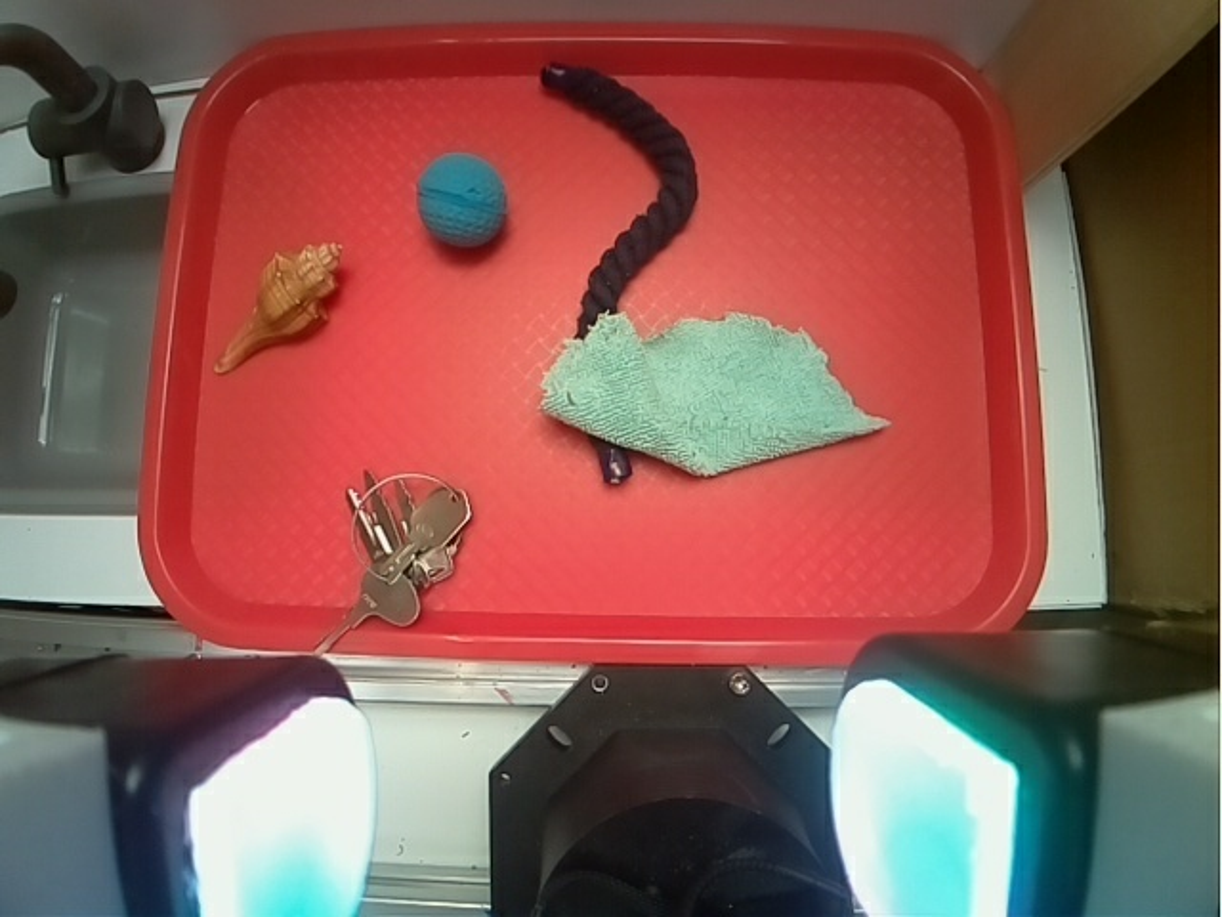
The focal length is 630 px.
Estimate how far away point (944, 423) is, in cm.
29.4
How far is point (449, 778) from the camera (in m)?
0.286
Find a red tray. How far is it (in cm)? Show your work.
Position in the image: (590, 631)
Edges: (155, 339), (1033, 348)
Span in pixels = √((1033 − 155)² + (348 − 339)²) = 878 px
Actual span ≈ 41.9 cm
Depth = focal length × actual span / span in pixels = 630 × 41.9 / 878 = 30.1 cm
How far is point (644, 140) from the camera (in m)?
0.303
